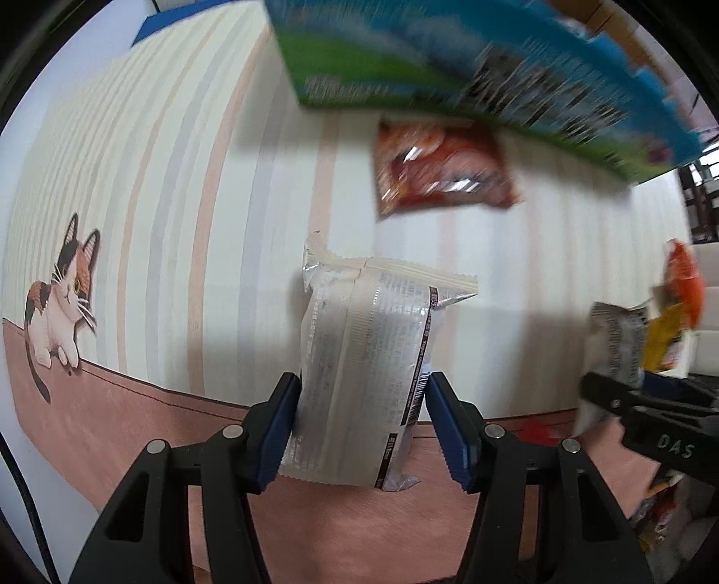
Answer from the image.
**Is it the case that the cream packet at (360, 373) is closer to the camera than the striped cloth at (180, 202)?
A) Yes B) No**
A

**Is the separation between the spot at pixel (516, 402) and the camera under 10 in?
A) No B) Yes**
B

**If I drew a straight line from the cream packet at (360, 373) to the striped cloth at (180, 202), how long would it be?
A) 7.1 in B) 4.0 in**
A

